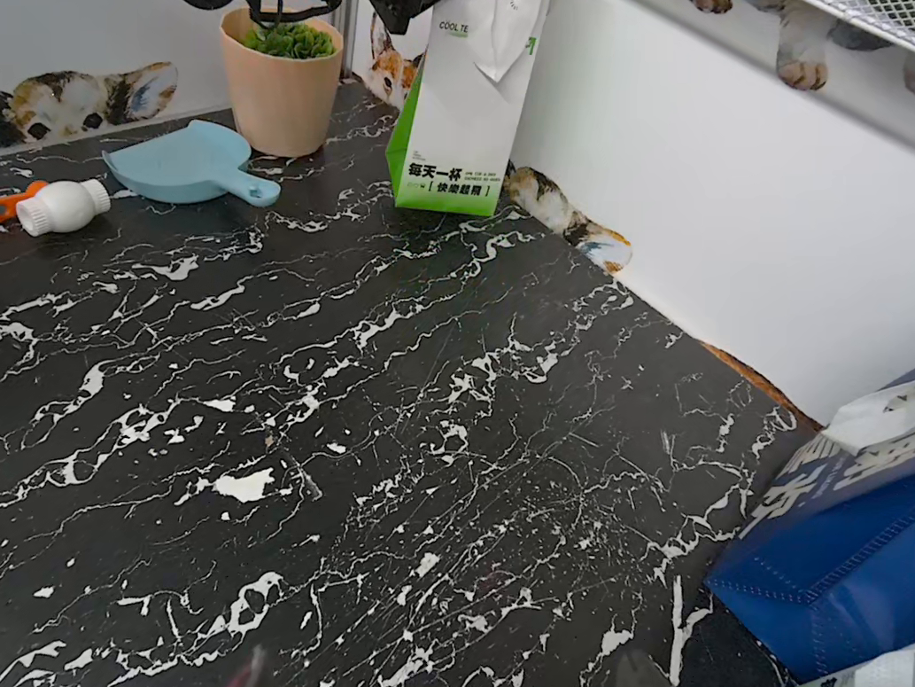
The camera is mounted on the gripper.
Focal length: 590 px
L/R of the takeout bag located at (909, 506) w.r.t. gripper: Right.
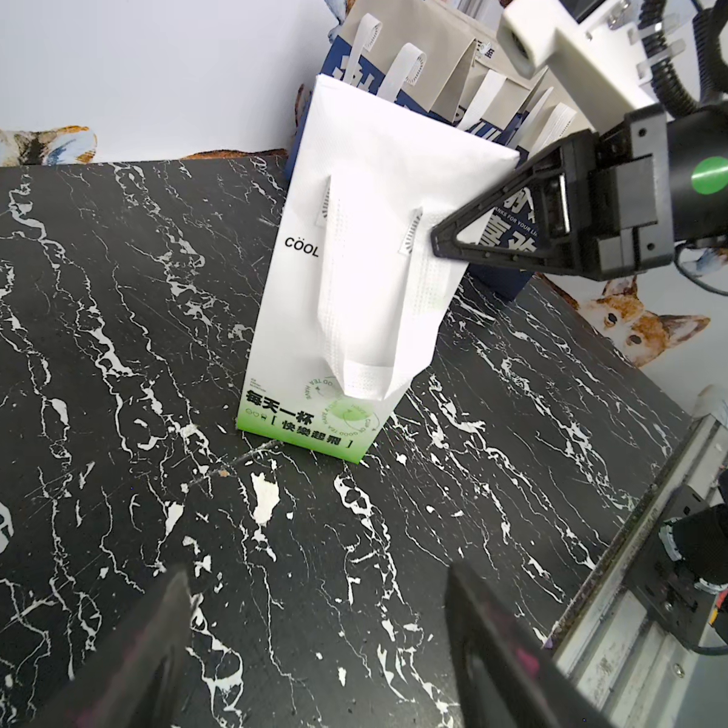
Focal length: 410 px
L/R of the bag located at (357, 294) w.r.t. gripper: Right.
